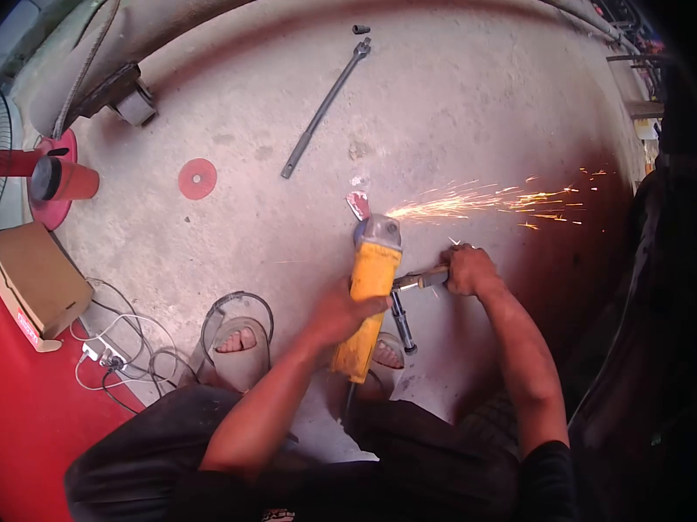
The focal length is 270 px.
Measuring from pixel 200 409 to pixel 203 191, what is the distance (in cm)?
39.6

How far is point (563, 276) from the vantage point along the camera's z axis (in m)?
0.637

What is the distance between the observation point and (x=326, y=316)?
13.63 inches

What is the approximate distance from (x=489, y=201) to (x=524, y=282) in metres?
0.280

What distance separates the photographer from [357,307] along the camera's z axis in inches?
13.92

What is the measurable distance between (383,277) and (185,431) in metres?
0.393

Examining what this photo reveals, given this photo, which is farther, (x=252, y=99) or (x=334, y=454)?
(x=334, y=454)

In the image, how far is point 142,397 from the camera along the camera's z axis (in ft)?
1.521

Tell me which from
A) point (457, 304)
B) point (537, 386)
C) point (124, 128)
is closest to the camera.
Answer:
point (537, 386)

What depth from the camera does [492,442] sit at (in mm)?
411

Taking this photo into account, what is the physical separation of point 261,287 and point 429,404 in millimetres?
554

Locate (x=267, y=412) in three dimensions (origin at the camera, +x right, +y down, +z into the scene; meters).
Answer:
(-0.100, 0.195, 0.289)

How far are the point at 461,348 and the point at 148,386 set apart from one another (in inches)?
32.75

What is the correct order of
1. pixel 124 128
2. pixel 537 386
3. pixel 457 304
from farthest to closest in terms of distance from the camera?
pixel 457 304 > pixel 124 128 > pixel 537 386

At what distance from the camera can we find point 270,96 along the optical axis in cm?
43.7

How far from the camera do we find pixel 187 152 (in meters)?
0.415

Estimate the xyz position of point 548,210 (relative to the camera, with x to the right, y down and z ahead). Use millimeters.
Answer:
(568, -148, 584)

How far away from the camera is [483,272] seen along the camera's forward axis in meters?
0.443

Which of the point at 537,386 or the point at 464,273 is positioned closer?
the point at 537,386

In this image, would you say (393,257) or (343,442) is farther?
(343,442)

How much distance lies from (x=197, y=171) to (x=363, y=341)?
0.421 metres

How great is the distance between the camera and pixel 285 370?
313mm

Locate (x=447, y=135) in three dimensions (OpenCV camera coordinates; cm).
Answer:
(23.2, -28.6, 53.2)
